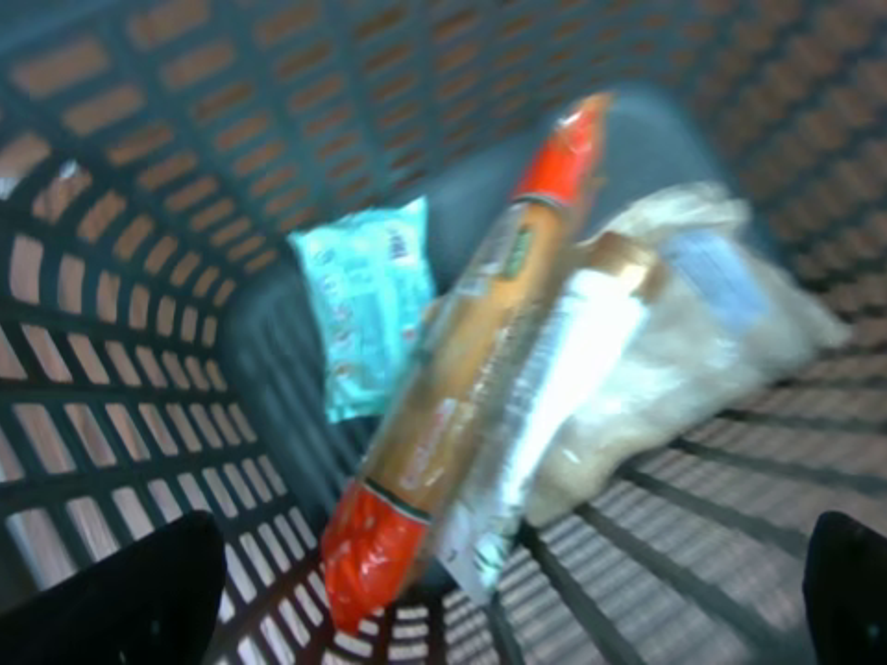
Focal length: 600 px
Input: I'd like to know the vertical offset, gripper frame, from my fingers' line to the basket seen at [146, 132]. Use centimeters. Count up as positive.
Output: +4
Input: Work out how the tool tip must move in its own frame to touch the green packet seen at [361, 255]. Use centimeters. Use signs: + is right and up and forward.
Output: [-9, -5, +28]
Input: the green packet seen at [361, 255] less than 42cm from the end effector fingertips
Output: Yes
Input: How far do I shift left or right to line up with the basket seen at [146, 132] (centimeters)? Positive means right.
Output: -14
